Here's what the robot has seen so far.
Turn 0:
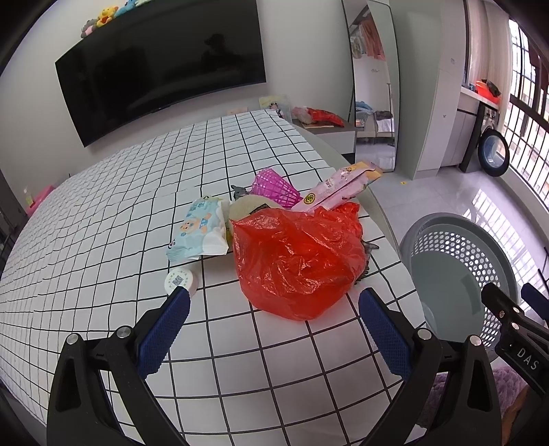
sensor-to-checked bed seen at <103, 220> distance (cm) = 32
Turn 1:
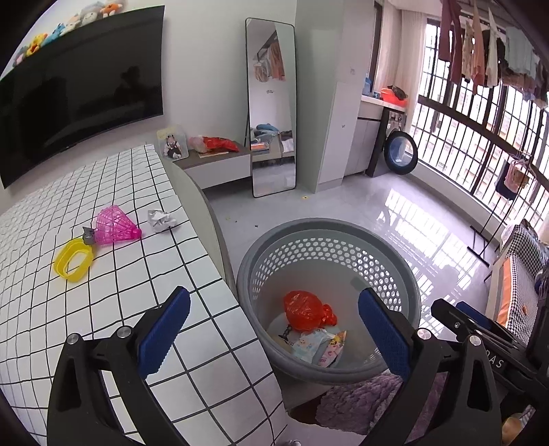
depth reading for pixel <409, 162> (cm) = 171
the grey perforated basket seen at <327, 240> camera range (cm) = 37
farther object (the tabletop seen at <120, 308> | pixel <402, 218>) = pixel <402, 218>
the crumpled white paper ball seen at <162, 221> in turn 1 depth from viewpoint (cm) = 26
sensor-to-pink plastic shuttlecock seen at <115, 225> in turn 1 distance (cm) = 23
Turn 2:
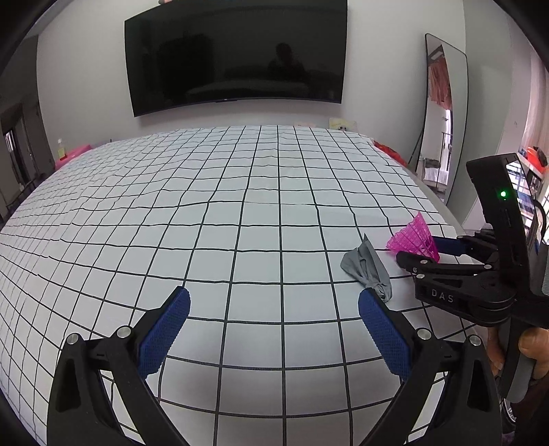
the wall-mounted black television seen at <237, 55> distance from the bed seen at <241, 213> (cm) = 118
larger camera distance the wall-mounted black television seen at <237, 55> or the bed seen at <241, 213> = wall-mounted black television
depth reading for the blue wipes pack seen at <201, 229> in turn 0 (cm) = 19
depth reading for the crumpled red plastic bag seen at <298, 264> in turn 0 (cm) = 14
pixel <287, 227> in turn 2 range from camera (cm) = 24
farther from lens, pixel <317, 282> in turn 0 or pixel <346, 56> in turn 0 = pixel <346, 56> in turn 0
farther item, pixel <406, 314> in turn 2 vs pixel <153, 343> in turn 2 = pixel <406, 314> in turn 2
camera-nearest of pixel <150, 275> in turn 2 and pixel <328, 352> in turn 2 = pixel <328, 352> in turn 2
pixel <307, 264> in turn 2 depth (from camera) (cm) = 20
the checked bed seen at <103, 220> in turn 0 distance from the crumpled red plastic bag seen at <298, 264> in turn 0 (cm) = 40
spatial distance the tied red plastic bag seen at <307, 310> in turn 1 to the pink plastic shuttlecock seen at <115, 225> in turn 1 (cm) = 36
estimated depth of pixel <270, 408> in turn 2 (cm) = 11
